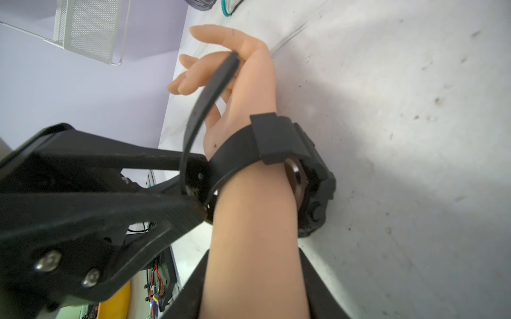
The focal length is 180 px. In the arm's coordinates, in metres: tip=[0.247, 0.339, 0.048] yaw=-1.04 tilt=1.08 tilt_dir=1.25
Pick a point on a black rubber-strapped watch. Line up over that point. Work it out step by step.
Black rubber-strapped watch: pixel (274, 141)
Where the gripper would land: (298, 248)
Offset right in the image ~ 0.032 m (measured in the arm's xy plane; from this camera angle, the point appears left of the landing spot)
Offset up in the image ~ 0.049 m
Image right, in the arm's axes = (cos(yaw), sin(yaw)) = (cos(-1.04), sin(-1.04)) = (0.506, -0.862)
Image up, in the arm's axes = (-sin(yaw), cos(yaw)) = (0.862, 0.506)
Move = offset right * image right + offset up * image up = 0.032 * (0.506, -0.862) + 0.049 * (0.862, 0.506) = (0.058, -0.003) m
Target = tip + move = (0.247, 0.339) + (0.058, -0.003) = (0.305, 0.336) m
Distance to move = sqrt(0.058**2 + (-0.003)**2) = 0.058 m
Lined up to begin with (within 0.02 m)? 0.058 >= 0.02, so no
